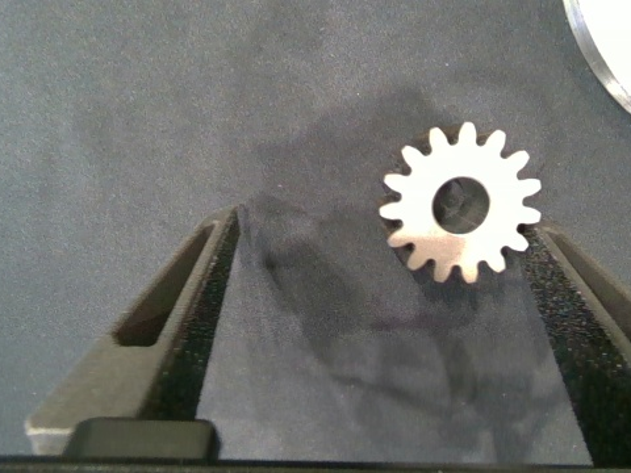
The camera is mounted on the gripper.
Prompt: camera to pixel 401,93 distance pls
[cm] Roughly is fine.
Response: 13 cm

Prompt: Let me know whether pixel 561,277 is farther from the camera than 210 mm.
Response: Nope

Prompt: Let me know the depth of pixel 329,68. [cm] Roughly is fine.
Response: 13 cm

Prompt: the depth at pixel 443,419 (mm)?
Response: 147 mm

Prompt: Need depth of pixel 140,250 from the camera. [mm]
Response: 140 mm

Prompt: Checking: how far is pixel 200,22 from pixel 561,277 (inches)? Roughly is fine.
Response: 5 in

